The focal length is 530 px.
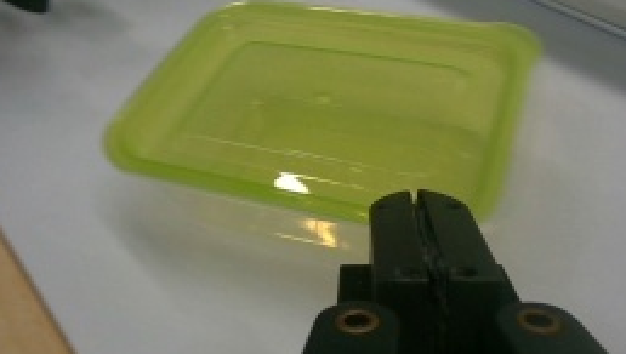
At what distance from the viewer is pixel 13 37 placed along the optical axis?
0.375 metres

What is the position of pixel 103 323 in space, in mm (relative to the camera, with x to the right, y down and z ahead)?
(-85, 60, 222)

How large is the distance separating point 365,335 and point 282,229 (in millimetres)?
170

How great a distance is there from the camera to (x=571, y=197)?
220mm

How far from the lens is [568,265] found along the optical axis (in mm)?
200

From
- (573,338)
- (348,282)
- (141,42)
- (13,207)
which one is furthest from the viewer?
(141,42)

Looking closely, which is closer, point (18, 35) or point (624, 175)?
point (624, 175)

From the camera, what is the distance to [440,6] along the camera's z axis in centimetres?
32.6

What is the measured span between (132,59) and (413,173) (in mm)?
199

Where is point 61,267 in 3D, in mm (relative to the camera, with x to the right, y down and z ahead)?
(-110, 41, 244)

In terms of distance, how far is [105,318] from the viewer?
22.4cm

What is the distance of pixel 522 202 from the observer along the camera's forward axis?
8.79 inches

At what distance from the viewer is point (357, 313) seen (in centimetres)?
7.3

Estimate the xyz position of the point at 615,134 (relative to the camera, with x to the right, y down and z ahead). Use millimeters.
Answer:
(144, -21, 238)

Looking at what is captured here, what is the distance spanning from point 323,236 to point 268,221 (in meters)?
0.027

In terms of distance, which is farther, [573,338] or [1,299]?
[1,299]

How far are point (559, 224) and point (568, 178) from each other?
1.04 inches

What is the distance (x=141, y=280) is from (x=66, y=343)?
1.46 inches

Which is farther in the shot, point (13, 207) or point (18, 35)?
point (18, 35)

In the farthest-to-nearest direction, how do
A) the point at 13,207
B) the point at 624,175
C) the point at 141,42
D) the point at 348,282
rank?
the point at 141,42 → the point at 13,207 → the point at 624,175 → the point at 348,282

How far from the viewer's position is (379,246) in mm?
89

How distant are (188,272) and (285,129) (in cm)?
8.3

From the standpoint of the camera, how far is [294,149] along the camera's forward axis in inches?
10.05
